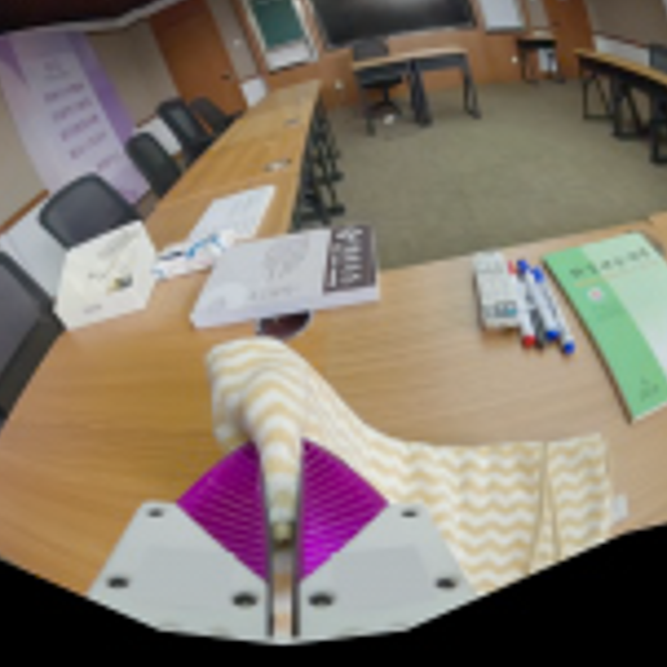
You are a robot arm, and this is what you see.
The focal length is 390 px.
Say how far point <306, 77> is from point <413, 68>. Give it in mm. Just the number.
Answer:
2181
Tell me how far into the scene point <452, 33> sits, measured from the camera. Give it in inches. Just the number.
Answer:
159.2
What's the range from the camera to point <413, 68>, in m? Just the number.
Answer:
3.124
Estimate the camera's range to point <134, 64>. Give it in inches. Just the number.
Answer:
155.7
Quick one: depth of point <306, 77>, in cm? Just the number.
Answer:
464.1
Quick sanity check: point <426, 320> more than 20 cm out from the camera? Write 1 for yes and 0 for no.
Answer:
1
